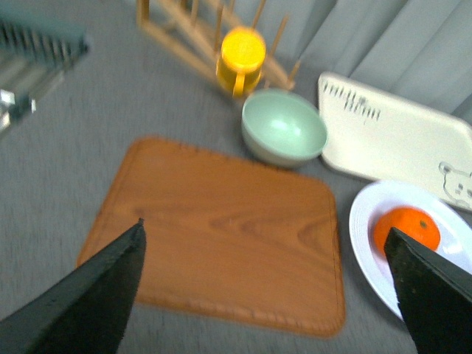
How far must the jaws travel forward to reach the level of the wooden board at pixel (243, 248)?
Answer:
Looks like 18.4 cm.
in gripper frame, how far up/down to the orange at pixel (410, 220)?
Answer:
You'd move 16.4 cm down.
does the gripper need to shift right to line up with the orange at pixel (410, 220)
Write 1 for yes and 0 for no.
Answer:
1
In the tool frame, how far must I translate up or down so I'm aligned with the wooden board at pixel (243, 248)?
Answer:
The gripper should go 17.7 cm down.
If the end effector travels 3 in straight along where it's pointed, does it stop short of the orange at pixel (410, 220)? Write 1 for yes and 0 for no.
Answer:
1
